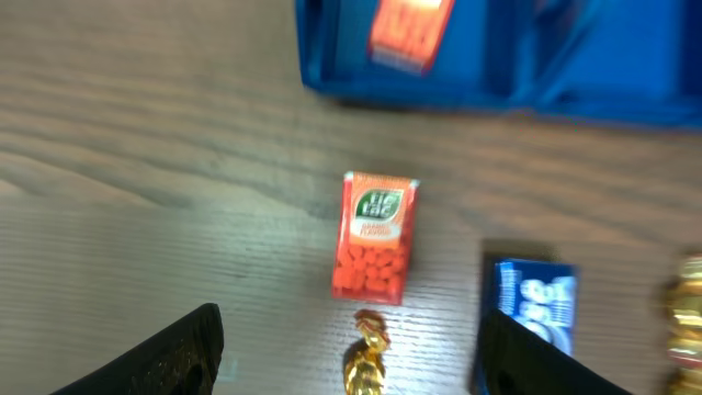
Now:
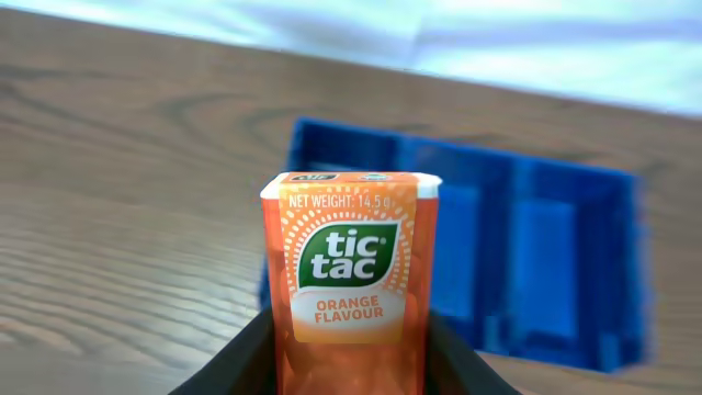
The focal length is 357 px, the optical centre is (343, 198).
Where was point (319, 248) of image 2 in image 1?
moved
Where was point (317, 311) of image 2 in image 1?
moved
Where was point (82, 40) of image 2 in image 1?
out of view
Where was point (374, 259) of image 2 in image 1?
moved
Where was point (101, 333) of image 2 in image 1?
[47, 160]
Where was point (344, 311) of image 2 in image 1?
moved
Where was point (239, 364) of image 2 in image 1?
on the gripper
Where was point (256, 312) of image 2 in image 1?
[301, 108]
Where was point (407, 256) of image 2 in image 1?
moved
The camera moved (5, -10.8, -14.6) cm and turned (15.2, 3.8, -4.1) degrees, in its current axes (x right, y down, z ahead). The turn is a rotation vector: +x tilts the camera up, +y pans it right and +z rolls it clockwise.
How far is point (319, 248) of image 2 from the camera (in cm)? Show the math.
Match in image 1: it moved, so can't triangulate
Depth by eye ≈ 7.3 cm
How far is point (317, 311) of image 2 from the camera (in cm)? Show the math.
Match in image 1: it moved, so can't triangulate
Depth by eye ≈ 7.5 cm
